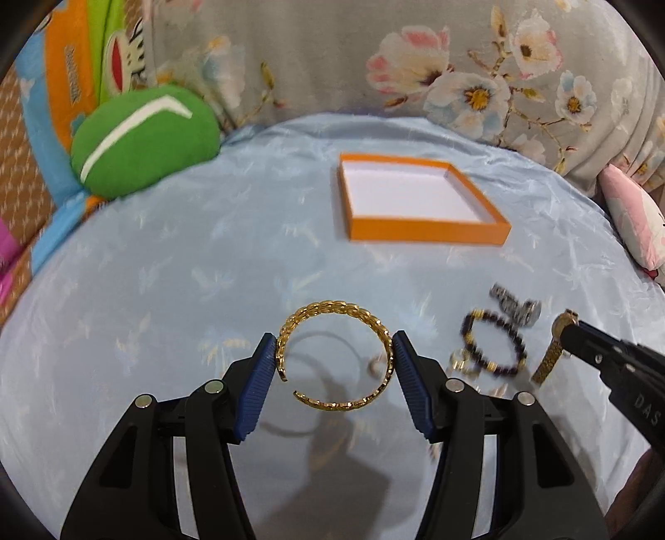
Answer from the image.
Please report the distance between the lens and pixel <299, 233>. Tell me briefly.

The camera is 27.9 cm from pixel <299, 233>.

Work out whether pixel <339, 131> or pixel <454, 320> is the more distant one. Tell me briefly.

The farther one is pixel <339, 131>.

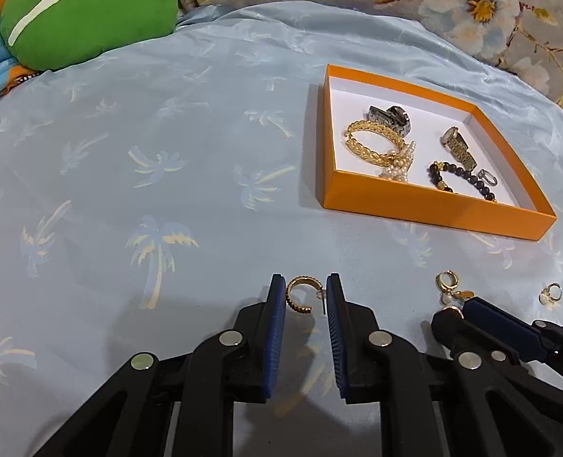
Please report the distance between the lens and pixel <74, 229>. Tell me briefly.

The camera is 15.2 cm from pixel <74, 229>.

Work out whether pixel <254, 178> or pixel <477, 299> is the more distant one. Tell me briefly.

The farther one is pixel <254, 178>.

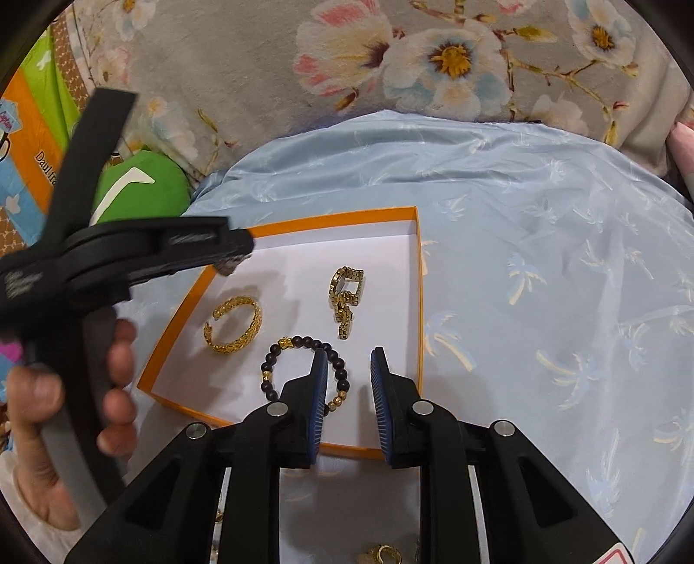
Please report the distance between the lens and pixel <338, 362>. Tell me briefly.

The camera is 17.0 cm from pixel <338, 362>.

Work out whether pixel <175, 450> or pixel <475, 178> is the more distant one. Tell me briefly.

The farther one is pixel <475, 178>.

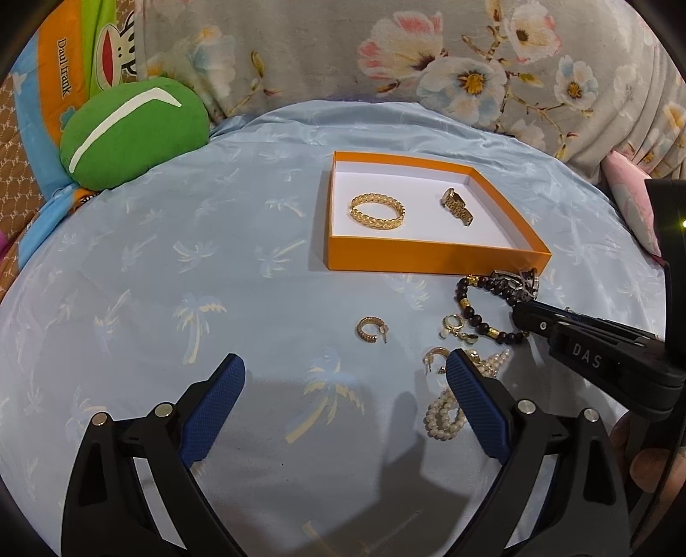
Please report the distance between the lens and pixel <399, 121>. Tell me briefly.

The camera is 44.8 cm from pixel <399, 121>.

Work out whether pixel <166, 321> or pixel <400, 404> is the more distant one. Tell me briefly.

The farther one is pixel <166, 321>.

